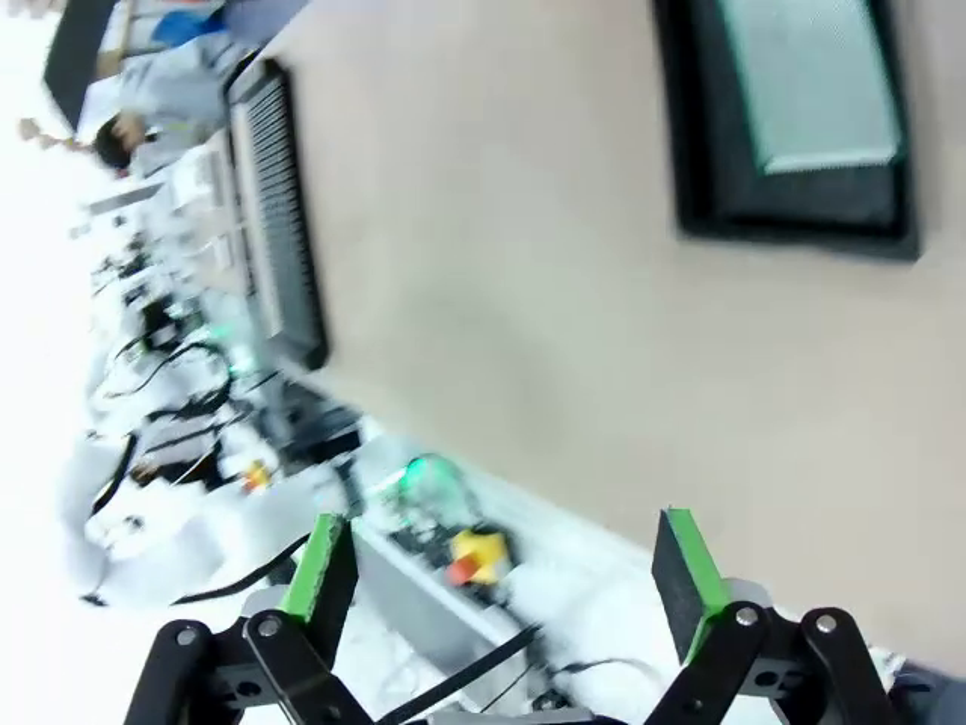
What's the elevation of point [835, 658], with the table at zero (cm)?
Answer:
Its height is 22.3 centimeters.
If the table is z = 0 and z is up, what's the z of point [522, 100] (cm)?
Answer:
Its height is 0.0 centimeters.
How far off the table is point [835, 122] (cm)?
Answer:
It's 1.6 centimeters up.
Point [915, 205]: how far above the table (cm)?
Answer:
It's 1.9 centimeters up.
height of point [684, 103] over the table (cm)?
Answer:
Its height is 2.6 centimeters.
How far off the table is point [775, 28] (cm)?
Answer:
Its height is 1.5 centimeters.
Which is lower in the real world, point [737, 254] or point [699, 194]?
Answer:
Point [737, 254] is lower.
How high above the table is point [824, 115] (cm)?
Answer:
Its height is 1.5 centimeters.
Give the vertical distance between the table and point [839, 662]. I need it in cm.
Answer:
Its height is 22.4 centimeters.
